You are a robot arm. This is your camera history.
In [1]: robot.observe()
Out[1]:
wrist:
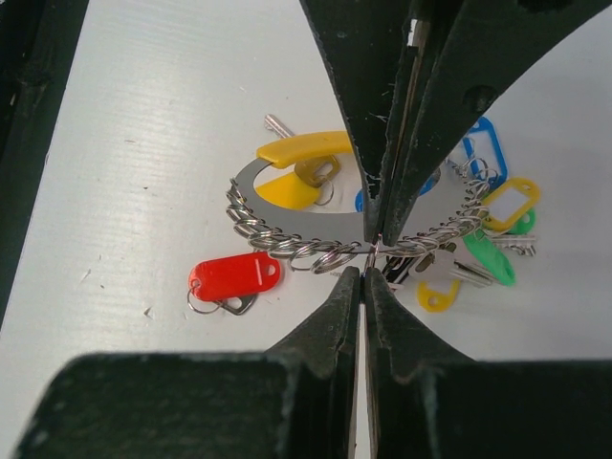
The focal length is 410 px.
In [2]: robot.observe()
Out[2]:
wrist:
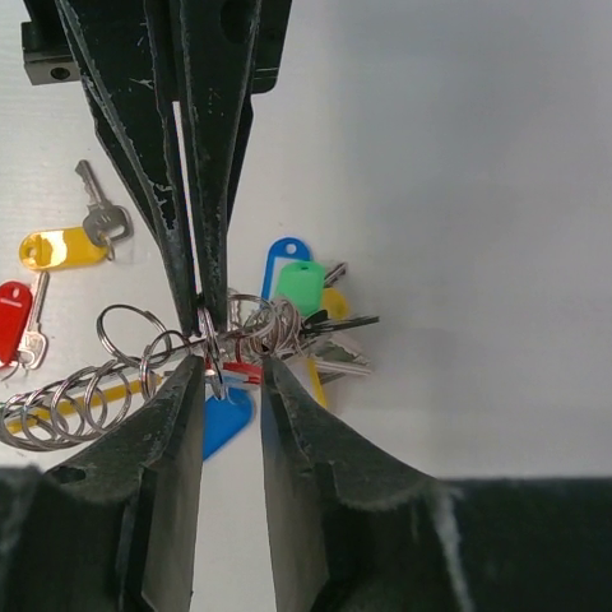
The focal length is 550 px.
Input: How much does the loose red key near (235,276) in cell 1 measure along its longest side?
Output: Somewhere around 50 mm.
